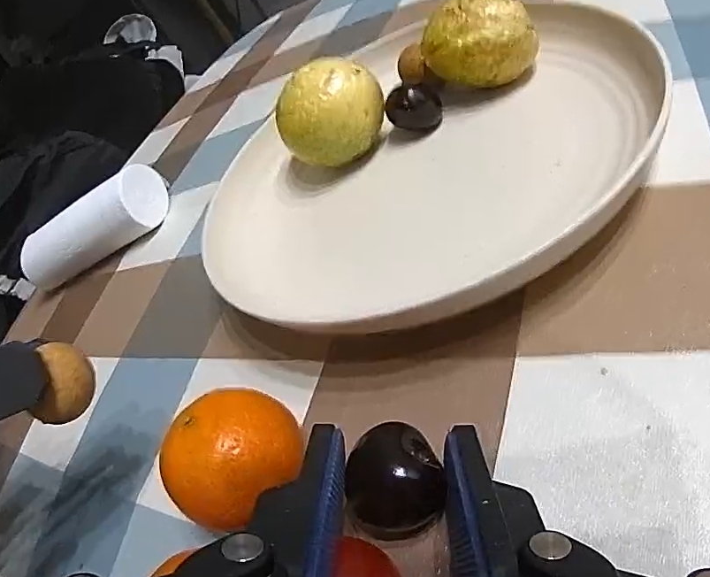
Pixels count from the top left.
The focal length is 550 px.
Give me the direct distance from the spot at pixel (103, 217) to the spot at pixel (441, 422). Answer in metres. approximately 0.263 metres
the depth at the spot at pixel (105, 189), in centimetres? approximately 31.4 centimetres
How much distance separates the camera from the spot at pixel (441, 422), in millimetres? approximately 144 millimetres
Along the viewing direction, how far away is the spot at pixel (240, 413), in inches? approximately 5.5 inches
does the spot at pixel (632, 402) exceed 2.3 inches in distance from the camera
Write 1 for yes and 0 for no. 1
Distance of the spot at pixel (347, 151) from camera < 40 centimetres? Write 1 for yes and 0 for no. 1
